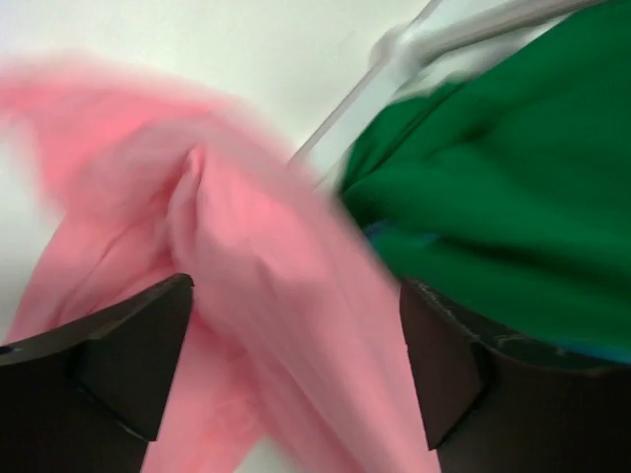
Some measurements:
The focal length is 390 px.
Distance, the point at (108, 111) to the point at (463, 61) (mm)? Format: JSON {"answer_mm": 394}
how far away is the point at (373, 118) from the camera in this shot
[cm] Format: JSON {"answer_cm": 38.5}
